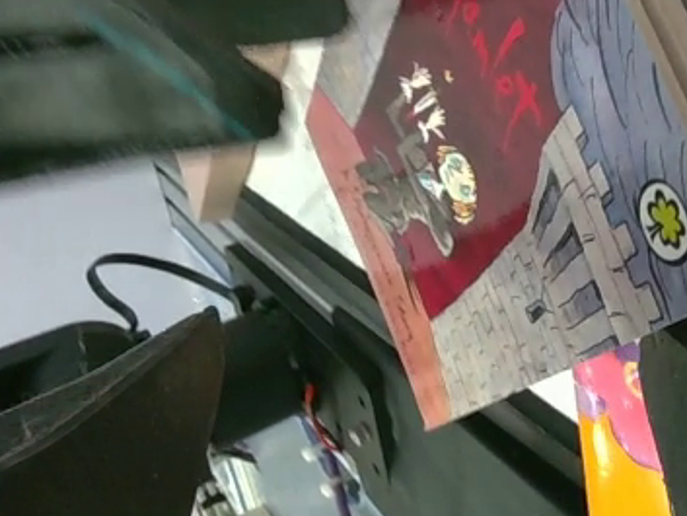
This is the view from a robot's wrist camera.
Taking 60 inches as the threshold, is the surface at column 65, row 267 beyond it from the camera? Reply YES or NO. NO
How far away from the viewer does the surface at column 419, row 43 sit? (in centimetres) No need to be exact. Around 19 centimetres
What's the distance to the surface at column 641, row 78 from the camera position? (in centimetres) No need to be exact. Around 12 centimetres
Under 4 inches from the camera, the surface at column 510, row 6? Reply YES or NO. NO
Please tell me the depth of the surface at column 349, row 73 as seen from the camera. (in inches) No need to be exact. Around 9 inches
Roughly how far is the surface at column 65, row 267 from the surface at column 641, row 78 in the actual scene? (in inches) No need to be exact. Around 25 inches
